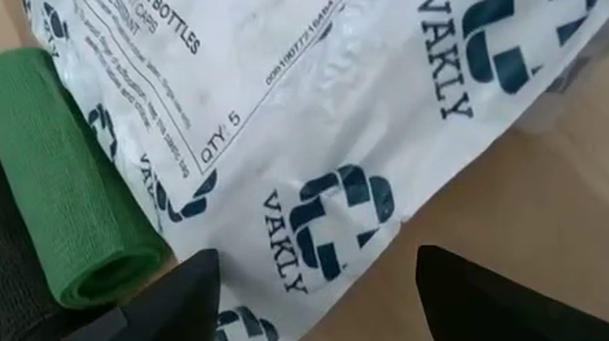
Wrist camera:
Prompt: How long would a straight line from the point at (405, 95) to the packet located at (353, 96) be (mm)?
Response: ~10 mm

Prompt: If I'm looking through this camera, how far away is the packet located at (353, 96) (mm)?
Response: ~92 mm

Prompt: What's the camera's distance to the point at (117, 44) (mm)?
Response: ~128 mm

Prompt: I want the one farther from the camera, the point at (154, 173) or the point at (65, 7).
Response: the point at (65, 7)

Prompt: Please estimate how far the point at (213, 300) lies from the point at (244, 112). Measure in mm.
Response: ~43 mm

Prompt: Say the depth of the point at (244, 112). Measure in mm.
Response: ~103 mm

